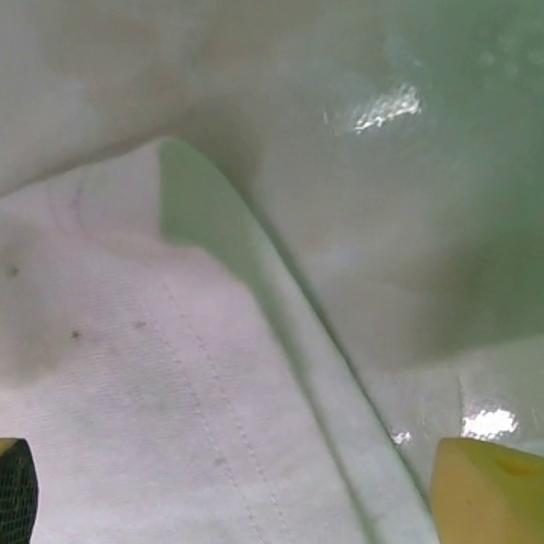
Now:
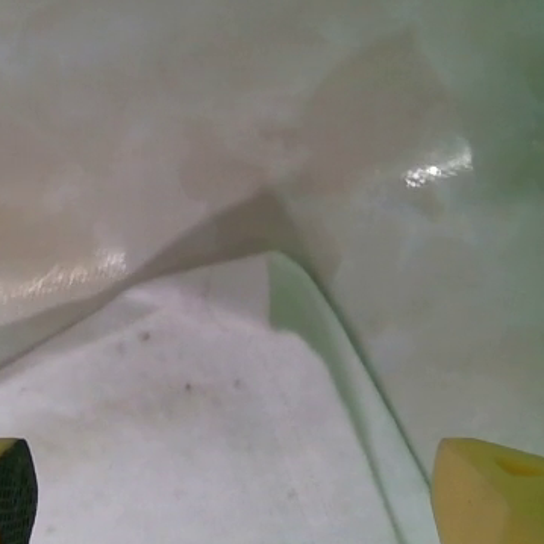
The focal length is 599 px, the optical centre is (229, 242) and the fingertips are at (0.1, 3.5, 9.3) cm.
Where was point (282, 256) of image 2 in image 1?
[180, 144]
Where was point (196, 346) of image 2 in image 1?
[79, 279]
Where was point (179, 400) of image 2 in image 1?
[65, 353]
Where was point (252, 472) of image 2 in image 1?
[167, 436]
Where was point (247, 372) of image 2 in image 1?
[149, 309]
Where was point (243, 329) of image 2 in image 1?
[138, 251]
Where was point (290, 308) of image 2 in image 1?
[195, 215]
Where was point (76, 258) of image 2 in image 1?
out of view
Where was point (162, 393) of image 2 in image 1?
[42, 344]
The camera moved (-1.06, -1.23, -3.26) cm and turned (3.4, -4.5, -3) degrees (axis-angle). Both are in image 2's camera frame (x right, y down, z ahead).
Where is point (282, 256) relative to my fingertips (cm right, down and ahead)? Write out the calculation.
Match in image 1: (180, 144)
Lens distortion: small
With the camera's turn undone = (180, 144) rotated by (-3.4, 4.5, 3) degrees = (232, 179)
Parallax in y = 179 − 256 = -77 px
Pixels from centre = 179 − 242 = -63 px
Depth = (focal length × move down − pixels from centre × move ahead) / parallax = (599 × (-1.23) − (-63) × (-3.26)) / (-77) = (-736.77 − 205.38) / (-77) = -942.15 / (-77) = 12.2 cm
Right of the camera = (x − centre x) × depth / focal length = (282 − 229) × 12.2 / 599 = 1.1 cm
Down from the camera = (y − centre y) × depth / focal length = (256 − 242) × 12.2 / 599 = 0.3 cm
Offset = (right, down, depth) − fingertips = (1.1, 0.3, 12.2) − (0.1, 3.5, 9.3) = (1.0, -3.2, 2.9) cm
Between the fingers? no
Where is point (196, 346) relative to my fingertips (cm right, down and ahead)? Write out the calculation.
Match in image 1: (79, 279)
Lens distortion: small
With the camera's turn undone = (79, 279) rotated by (-3.4, 4.5, 3) degrees = (125, 307)
Parallax in x = 125 − 196 = -71 px
Pixels from centre = 125 − 229 = -104 px
Depth = (focal length × move right − pixels from centre × move ahead) / parallax = (599 × (-1.06) − (-104) × (-3.26)) / (-71) = (-634.94 − 339.04) / (-71) = -973.98 / (-71) = 13.7 cm
Right of the camera = (x − centre x) × depth / focal length = (196 − 229) × 13.7 / 599 = -0.8 cm
Down from the camera = (y − centre y) × depth / focal length = (346 − 242) × 13.7 / 599 = 2.4 cm
Offset = (right, down, depth) − fingertips = (-0.8, 2.4, 13.7) − (0.1, 3.5, 9.3) = (-0.9, -1.1, 4.4) cm
Between the fingers? no
